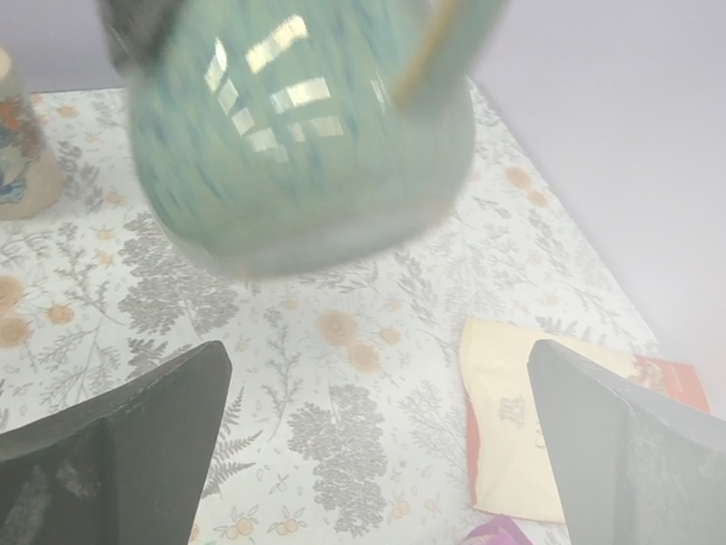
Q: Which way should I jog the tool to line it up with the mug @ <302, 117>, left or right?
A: left
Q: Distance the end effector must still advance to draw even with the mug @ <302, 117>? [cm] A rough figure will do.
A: about 3 centimeters
